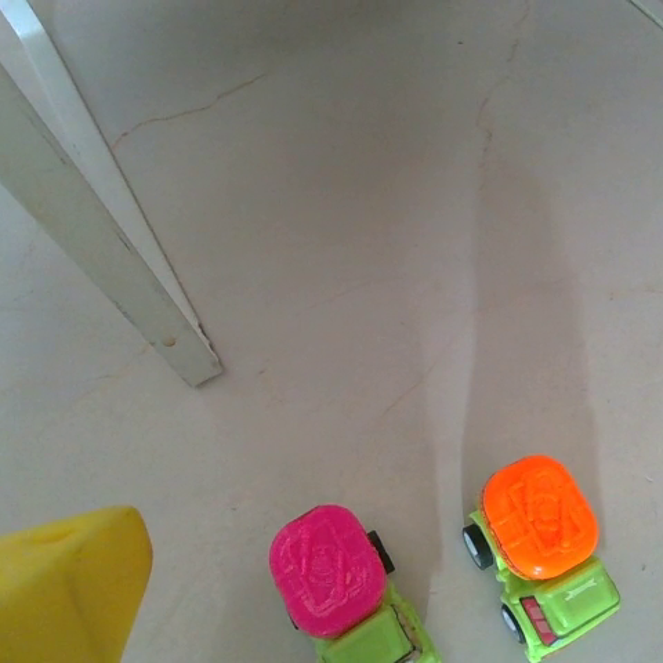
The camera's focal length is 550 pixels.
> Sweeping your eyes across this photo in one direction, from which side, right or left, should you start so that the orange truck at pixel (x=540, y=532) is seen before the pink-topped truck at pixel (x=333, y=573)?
right
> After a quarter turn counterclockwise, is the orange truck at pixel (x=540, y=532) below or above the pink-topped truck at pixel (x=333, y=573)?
above
